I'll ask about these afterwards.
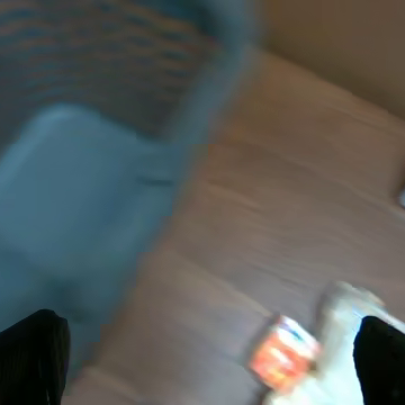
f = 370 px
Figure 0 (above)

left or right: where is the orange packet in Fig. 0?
right
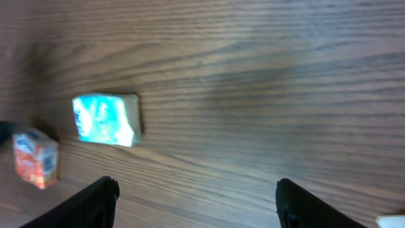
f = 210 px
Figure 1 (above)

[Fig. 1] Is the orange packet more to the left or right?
left
